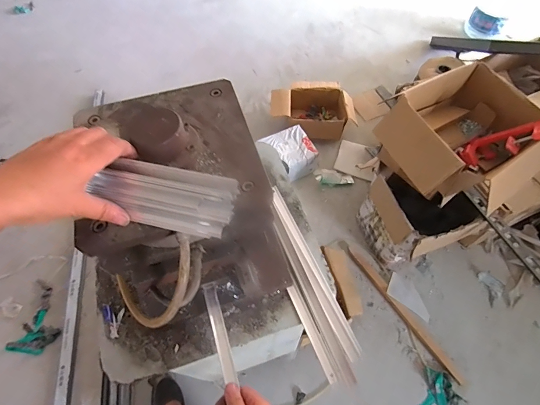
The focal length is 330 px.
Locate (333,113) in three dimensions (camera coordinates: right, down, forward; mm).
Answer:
(383, -537, 1974)

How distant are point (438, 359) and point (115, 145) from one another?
1.487m

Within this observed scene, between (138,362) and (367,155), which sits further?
(367,155)

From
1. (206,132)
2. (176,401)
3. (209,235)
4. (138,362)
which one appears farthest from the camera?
(176,401)

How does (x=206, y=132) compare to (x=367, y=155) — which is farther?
(x=367, y=155)

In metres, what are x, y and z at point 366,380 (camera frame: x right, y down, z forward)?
(0.390, 0.716, 1.323)

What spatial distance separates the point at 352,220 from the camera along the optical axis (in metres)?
1.654

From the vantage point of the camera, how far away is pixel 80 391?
125.9 cm

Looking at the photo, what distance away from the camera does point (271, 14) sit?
2.412 meters

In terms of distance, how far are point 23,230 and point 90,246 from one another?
1.448 meters

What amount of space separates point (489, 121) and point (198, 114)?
1204 millimetres

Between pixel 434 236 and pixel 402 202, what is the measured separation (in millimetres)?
343

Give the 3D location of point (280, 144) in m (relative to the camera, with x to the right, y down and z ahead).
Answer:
(0.055, -0.297, 1.683)

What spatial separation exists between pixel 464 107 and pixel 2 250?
1.999 meters

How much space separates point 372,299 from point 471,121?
0.833 metres

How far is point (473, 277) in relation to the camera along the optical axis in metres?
1.517

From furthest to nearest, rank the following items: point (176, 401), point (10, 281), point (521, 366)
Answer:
1. point (10, 281)
2. point (521, 366)
3. point (176, 401)

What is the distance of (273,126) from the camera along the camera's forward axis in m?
1.911

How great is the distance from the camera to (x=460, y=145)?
1185mm

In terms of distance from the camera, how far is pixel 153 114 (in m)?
0.385

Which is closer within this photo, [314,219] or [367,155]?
[314,219]

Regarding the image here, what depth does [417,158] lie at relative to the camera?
1.088 metres

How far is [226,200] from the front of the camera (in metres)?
0.347
